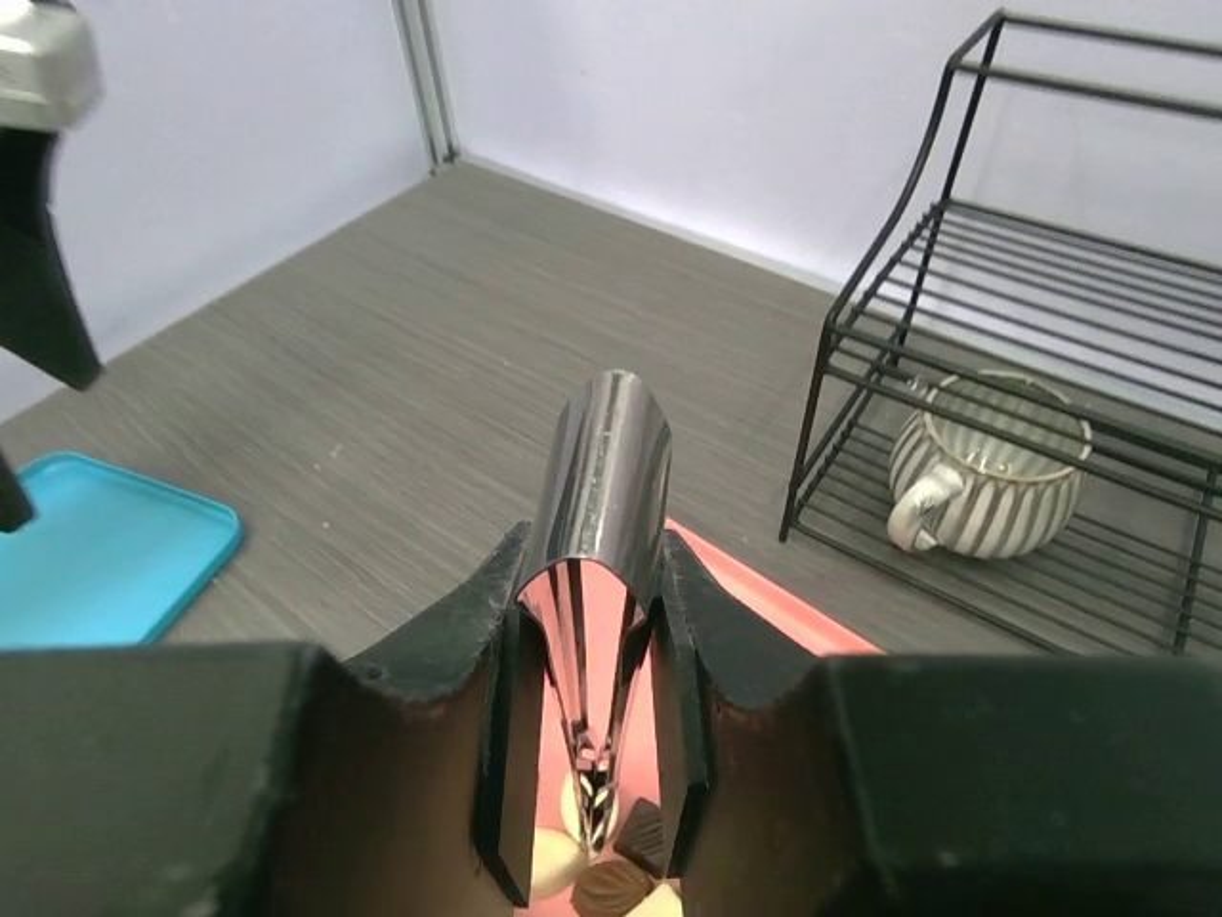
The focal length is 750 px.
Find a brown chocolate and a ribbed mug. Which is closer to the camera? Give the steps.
Brown chocolate: pixel (613, 887), depth ~ 32.6 cm
Ribbed mug: pixel (978, 495), depth ~ 38.1 cm
Comparison: 32.6 < 38.1
Answer: brown chocolate
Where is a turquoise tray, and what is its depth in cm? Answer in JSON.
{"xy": [121, 549], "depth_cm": 47.9}
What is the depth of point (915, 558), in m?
0.45
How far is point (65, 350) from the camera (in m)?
0.33
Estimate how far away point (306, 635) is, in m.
0.43
